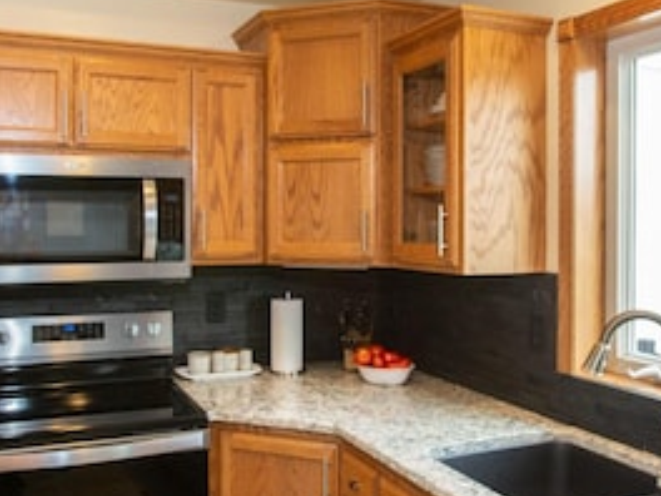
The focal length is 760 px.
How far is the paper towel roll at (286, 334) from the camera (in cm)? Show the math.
Edge pixels: (286, 292), (286, 376)
Real span ≈ 32.5 cm
Apparent span = 376 − 292 = 84 px
Distance = focal length × real span ÷ apparent span = 760 × 32.5 ÷ 84 = 294.0 cm
